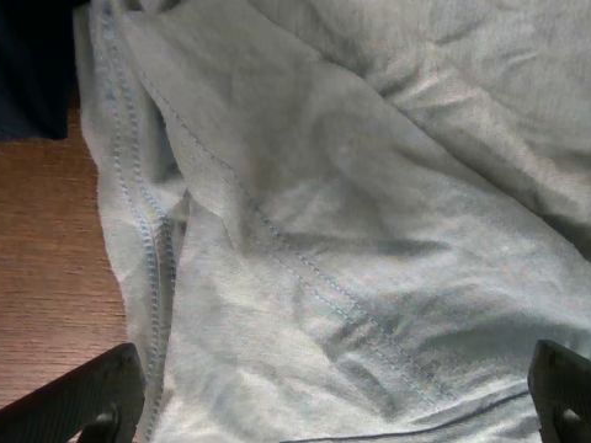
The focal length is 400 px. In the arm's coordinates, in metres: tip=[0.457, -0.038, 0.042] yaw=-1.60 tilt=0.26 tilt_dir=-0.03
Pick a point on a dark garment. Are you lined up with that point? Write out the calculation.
Dark garment: pixel (9, 36)
Where the gripper would land: (336, 299)
Offset right in the picture: about -0.082 m
Offset up in the picture: about 0.078 m
Picture right, in the arm's axes = (cos(yaw), sin(yaw)) = (cos(-1.60), sin(-1.60)) = (-0.029, -1.000)
Picture up, in the arm's axes = (-sin(yaw), cos(yaw)) = (1.000, -0.029)
Move = offset right * picture right + offset up * picture up = -0.082 * (-0.029, -1.000) + 0.078 * (1.000, -0.029) = (0.080, 0.080) m
Goal = tip + move = (0.457, -0.038) + (0.080, 0.080) = (0.537, 0.042) m
Distance to move = sqrt(0.080^2 + 0.080^2) = 0.113 m
Lined up (within 0.02 m)? 0.113 >= 0.02, so no
